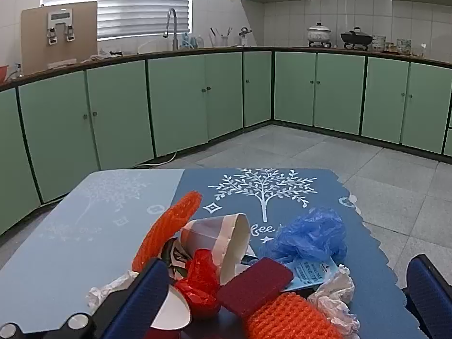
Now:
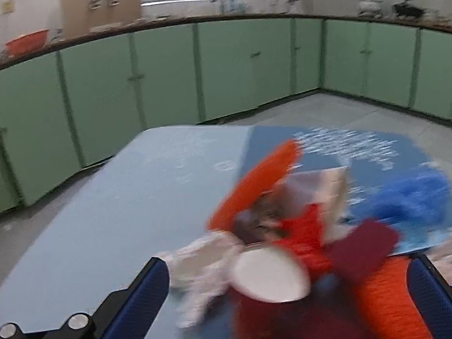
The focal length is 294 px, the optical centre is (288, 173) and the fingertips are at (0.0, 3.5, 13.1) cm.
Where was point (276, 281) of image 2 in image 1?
[169, 314]
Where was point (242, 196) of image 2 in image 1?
[152, 241]
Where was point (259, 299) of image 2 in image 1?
[159, 328]
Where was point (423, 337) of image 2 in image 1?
out of view
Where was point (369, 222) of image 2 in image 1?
[264, 261]
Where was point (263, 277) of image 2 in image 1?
[160, 310]
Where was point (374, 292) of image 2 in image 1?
[259, 324]
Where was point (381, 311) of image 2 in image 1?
out of view
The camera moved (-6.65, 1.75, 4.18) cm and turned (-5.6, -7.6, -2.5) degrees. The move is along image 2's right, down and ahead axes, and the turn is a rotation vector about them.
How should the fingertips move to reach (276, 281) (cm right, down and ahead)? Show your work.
Same point in image 1: (169, 314)
Lens distortion: too large to triangulate
Depth ≈ 18.3 cm
Right of the camera ≈ -0.8 cm
Down from the camera ≈ 7.0 cm
Offset = (right, down, depth) − fingertips = (-0.8, 7.0, 18.3) − (0.0, 3.5, 13.1) = (-0.8, 3.5, 5.2) cm
Between the fingers? no
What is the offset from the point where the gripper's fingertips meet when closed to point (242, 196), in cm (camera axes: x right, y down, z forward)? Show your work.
Same point in image 1: (152, 241)
Lens distortion: too large to triangulate
Depth ≈ 26.6 cm
Right of the camera ≈ -4.3 cm
Down from the camera ≈ 2.0 cm
Offset = (right, down, depth) − fingertips = (-4.3, 2.0, 26.6) − (0.0, 3.5, 13.1) = (-4.3, -1.5, 13.5) cm
Between the fingers? no
